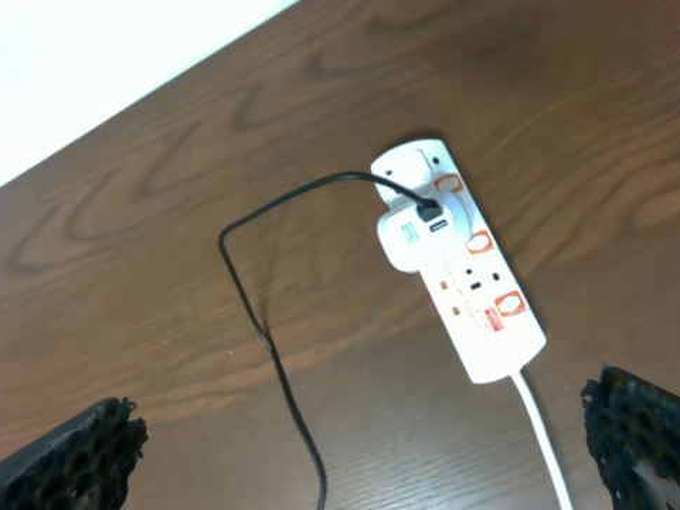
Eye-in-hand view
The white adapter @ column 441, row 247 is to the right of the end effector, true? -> yes
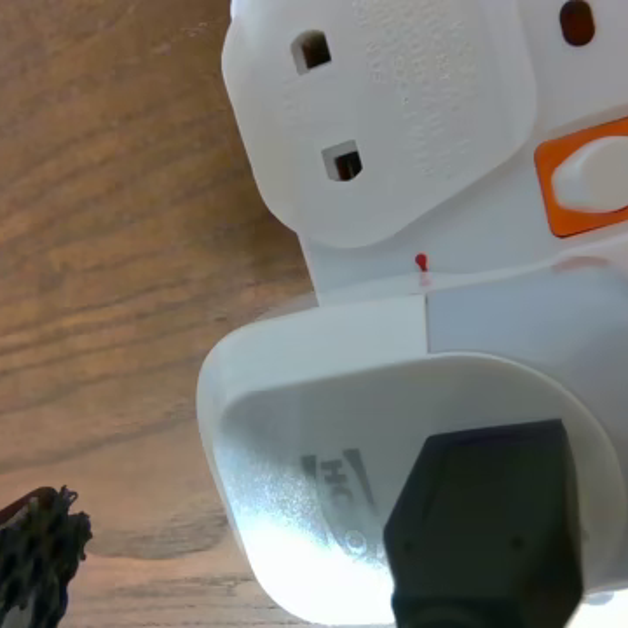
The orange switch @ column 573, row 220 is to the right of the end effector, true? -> yes
